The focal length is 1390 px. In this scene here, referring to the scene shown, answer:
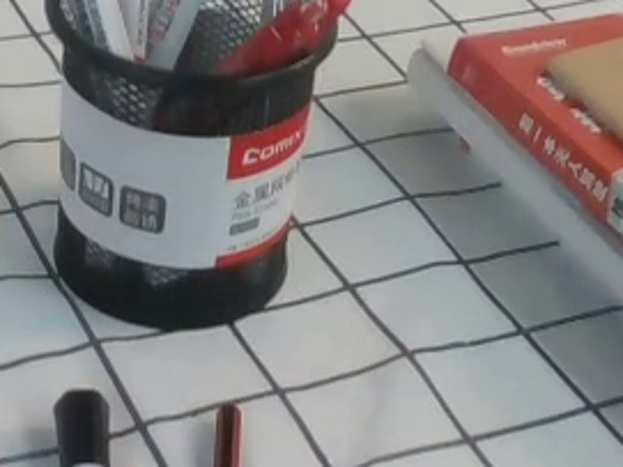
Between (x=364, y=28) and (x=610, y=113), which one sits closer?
(x=610, y=113)

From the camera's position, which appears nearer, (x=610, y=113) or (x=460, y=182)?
(x=610, y=113)

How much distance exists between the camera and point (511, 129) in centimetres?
51.6

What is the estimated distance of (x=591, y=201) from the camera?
482 mm

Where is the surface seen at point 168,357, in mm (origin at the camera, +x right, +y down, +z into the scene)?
(-46, 40, 448)

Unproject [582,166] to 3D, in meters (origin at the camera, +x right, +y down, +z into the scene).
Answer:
(0.092, -0.023, 0.486)

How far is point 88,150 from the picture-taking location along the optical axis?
1.409 feet

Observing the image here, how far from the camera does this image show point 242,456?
41.5 centimetres

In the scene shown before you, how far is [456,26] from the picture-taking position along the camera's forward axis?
2.163 ft

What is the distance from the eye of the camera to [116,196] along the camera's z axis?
432 mm

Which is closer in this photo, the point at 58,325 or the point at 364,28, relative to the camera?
the point at 58,325

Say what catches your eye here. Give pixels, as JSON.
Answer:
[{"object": "cylindrical black mesh pen holder", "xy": [182, 166]}]

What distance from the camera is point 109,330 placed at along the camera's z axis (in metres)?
0.454

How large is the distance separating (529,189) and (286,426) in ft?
0.464

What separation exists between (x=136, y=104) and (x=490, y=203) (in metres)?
0.182

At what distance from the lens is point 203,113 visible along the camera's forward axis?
40.7 cm

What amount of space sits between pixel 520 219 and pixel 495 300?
52 mm

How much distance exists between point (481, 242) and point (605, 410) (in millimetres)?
90
